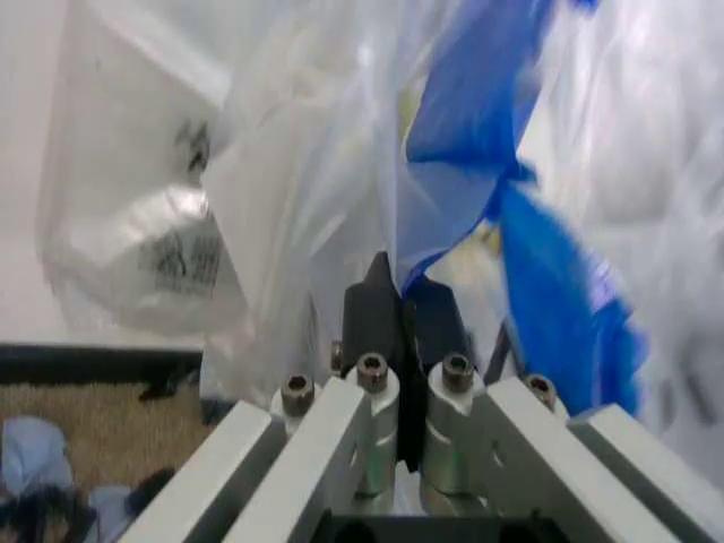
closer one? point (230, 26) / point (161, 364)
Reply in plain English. Of point (161, 364) and point (230, 26), the one nearer the lens is point (230, 26).
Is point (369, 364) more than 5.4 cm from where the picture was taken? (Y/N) Y
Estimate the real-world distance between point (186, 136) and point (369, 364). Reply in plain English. A string stretched from point (186, 136) to point (369, 364) would measure 17.5 cm.
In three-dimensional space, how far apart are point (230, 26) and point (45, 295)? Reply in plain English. The estimated distance from point (45, 295) to point (230, 26) is 27.7 cm.
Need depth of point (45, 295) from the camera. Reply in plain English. As far as I can tell, point (45, 295) is 32.3 cm from the camera.
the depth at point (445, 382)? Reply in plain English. In this image, the depth of point (445, 382) is roughly 8.5 cm.
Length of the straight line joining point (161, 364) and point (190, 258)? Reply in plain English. The estimated distance from point (190, 258) to point (161, 364) is 24.4 cm.
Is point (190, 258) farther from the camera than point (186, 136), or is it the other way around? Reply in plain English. Of point (190, 258) and point (186, 136), the one farther from the camera is point (190, 258).
